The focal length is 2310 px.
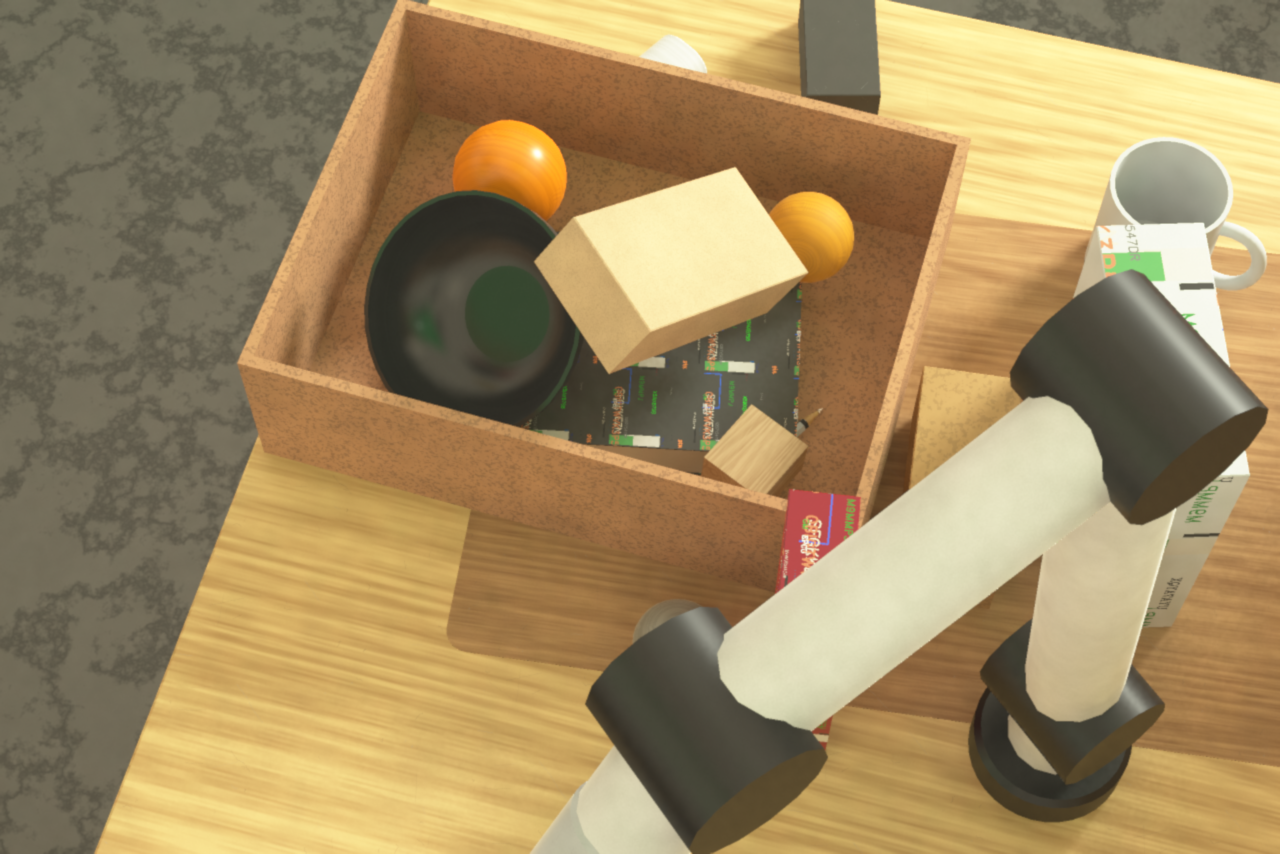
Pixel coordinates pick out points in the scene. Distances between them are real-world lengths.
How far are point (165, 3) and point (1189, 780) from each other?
68.93 inches

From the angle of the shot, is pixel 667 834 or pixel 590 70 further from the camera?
pixel 590 70

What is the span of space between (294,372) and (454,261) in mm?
149

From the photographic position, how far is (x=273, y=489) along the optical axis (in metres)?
1.532

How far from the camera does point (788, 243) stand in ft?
4.990

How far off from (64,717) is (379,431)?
39.16 inches

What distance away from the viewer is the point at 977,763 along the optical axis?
4.668 ft

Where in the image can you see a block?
[756,455]

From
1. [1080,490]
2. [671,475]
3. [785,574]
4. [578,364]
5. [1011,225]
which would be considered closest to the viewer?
[1080,490]

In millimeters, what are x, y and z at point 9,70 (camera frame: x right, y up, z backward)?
(-738, 417, -2701)

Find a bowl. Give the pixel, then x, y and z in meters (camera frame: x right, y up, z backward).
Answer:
(470, 309), at (-0.112, 0.078, -1.528)

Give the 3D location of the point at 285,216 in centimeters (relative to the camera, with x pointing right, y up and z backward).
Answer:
(-40.0, 23.8, -260.6)

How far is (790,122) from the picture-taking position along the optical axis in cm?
155.2

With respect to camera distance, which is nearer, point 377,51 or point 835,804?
point 835,804

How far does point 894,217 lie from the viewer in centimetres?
161.2

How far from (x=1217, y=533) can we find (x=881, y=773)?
256 mm

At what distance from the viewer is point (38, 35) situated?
2.725 m

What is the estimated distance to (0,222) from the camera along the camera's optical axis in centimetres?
260.1

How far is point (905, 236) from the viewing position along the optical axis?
1624mm
